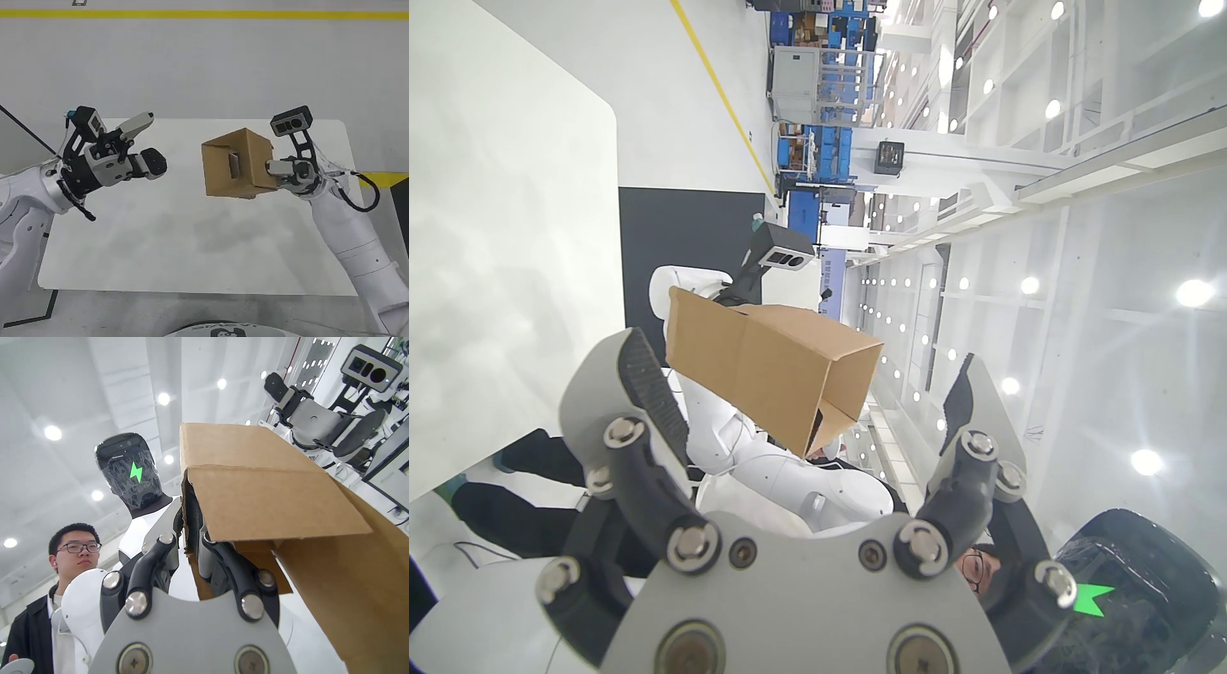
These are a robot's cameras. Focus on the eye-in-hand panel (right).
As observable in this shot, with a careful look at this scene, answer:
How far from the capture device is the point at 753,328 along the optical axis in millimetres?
227

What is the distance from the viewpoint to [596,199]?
23.04 inches

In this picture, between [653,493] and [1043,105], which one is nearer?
[653,493]

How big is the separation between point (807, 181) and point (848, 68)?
2059 mm

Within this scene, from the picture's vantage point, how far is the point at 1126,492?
3.183 metres

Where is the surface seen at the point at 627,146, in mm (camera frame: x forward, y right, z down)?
(1677, -1035, -1116)

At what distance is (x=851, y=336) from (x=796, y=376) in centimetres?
6.4

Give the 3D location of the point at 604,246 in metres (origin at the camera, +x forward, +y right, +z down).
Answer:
(0.617, -0.423, -0.197)

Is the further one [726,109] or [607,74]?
[726,109]

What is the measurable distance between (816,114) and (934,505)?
6.932 m

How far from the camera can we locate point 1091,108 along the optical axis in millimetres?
3765

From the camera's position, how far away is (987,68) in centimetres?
513.4

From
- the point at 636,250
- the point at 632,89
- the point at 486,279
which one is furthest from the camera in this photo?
the point at 632,89

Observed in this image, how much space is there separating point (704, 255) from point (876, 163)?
5958 millimetres

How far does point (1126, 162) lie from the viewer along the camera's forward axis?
3317 millimetres

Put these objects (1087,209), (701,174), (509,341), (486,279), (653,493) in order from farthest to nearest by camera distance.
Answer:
1. (1087,209)
2. (701,174)
3. (509,341)
4. (486,279)
5. (653,493)

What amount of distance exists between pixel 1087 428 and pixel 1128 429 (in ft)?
1.539

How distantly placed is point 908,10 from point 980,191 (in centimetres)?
395.1

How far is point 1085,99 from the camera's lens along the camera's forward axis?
3753mm

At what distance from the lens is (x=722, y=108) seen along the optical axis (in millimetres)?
3075

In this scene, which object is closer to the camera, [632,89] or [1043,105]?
[632,89]

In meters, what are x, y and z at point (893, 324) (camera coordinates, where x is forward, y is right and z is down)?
(8.227, 2.271, -0.454)

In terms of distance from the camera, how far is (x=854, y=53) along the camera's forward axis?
5.156 meters
